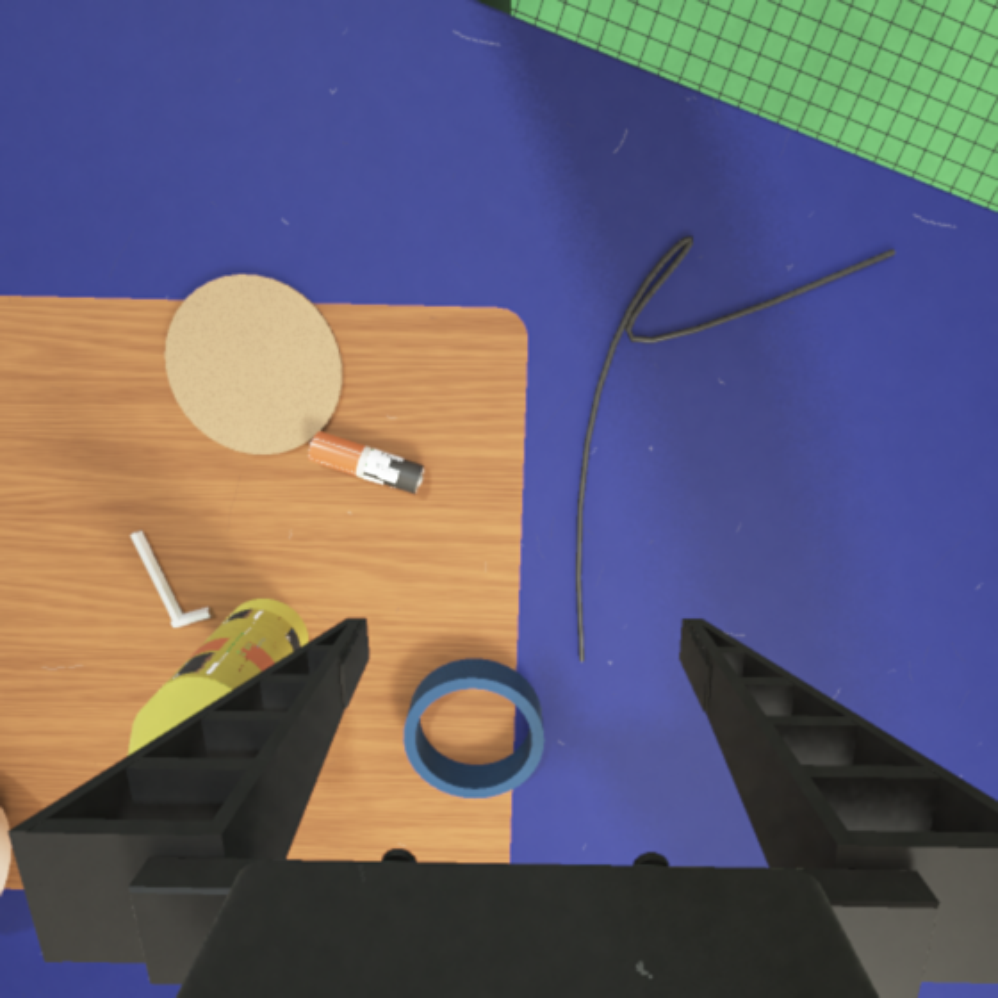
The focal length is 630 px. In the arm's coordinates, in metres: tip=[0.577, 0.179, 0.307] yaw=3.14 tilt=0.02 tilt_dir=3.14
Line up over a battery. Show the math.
Battery: at (366, 462)
Spot straight below the gripper: (516, 463)
Gap right in the image ~ -0.087 m
Gap up in the image ~ 0.006 m
Image right, in the arm's axes = (cos(yaw), sin(yaw)) = (cos(3.14), sin(3.14)) = (-1.000, 0.002)
Image up, in the arm's axes = (-sin(yaw), cos(yaw)) = (-0.002, -1.000)
Move = gap right * image right + gap up * image up = -0.087 * (-1.000, 0.002) + 0.006 * (-0.002, -1.000) = (0.087, -0.006) m
Target = tip + move = (0.577, 0.179) + (0.087, -0.006) = (0.664, 0.173) m
Distance to move = sqrt(0.087**2 + (-0.006)**2) = 0.087 m
Already lined up (within 0.02 m)? 0.087 >= 0.02, so no
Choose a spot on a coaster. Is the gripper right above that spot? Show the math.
Coaster: at (253, 364)
Spot straight below the gripper: (516, 463)
Gap right in the image ~ -0.150 m
Gap up in the image ~ 0.062 m
Image right, in the arm's axes = (cos(yaw), sin(yaw)) = (cos(3.14), sin(3.14)) = (-1.000, 0.002)
Image up, in the arm's axes = (-sin(yaw), cos(yaw)) = (-0.002, -1.000)
Move = gap right * image right + gap up * image up = -0.150 * (-1.000, 0.002) + 0.062 * (-0.002, -1.000) = (0.150, -0.062) m
Target = tip + move = (0.577, 0.179) + (0.150, -0.062) = (0.727, 0.117) m
Distance to move = sqrt(0.150**2 + (-0.062)**2) = 0.162 m
Lined up (within 0.02 m)? 0.162 >= 0.02, so no
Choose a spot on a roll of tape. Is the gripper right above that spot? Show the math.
Roll of tape: at (464, 772)
Spot straight below the gripper: (516, 463)
Gap right in the image ~ -0.038 m
Gap up in the image ~ -0.214 m
Image right, in the arm's axes = (cos(yaw), sin(yaw)) = (cos(3.14), sin(3.14)) = (-1.000, 0.002)
Image up, in the arm's axes = (-sin(yaw), cos(yaw)) = (-0.002, -1.000)
Move = gap right * image right + gap up * image up = -0.038 * (-1.000, 0.002) + (-0.214) * (-0.002, -1.000) = (0.038, 0.214) m
Target = tip + move = (0.577, 0.179) + (0.038, 0.214) = (0.615, 0.393) m
Distance to move = sqrt(0.038**2 + 0.214**2) = 0.217 m
Lined up (within 0.02 m)? 0.217 >= 0.02, so no
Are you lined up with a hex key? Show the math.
Hex key: at (164, 587)
Spot straight below the gripper: (516, 463)
Gap right in the image ~ -0.225 m
Gap up in the image ~ -0.076 m
Image right, in the arm's axes = (cos(yaw), sin(yaw)) = (cos(3.14), sin(3.14)) = (-1.000, 0.002)
Image up, in the arm's axes = (-sin(yaw), cos(yaw)) = (-0.002, -1.000)
Move = gap right * image right + gap up * image up = -0.225 * (-1.000, 0.002) + (-0.076) * (-0.002, -1.000) = (0.225, 0.076) m
Target = tip + move = (0.577, 0.179) + (0.225, 0.076) = (0.802, 0.255) m
Distance to move = sqrt(0.225**2 + 0.076**2) = 0.237 m
Lined up (within 0.02 m)? 0.237 >= 0.02, so no
